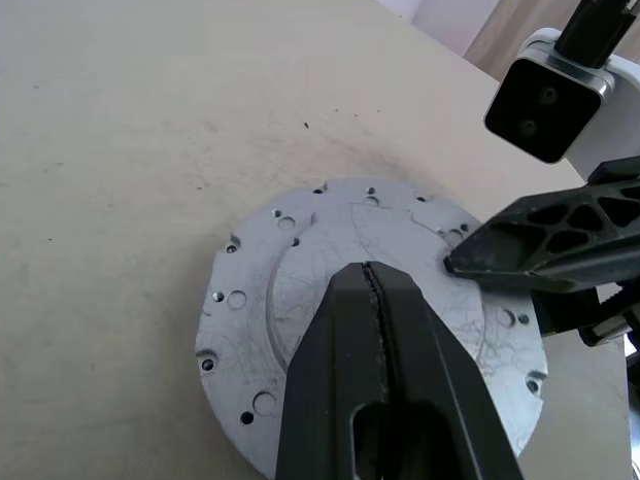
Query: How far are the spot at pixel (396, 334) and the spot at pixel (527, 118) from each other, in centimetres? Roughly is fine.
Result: 14
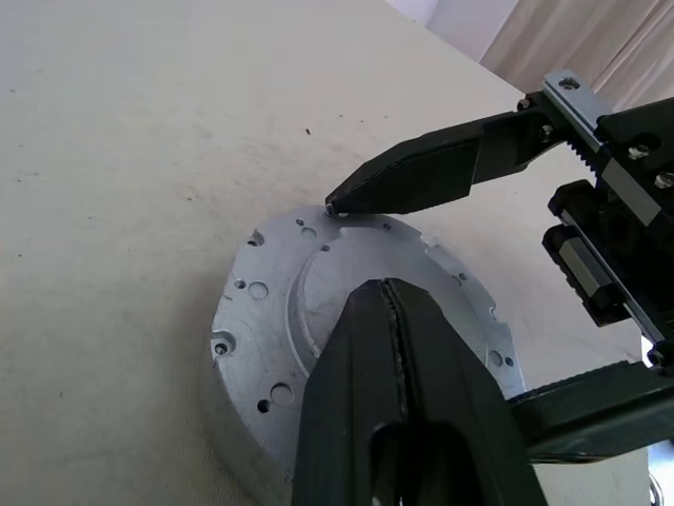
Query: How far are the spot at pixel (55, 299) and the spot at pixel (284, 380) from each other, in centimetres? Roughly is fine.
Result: 8
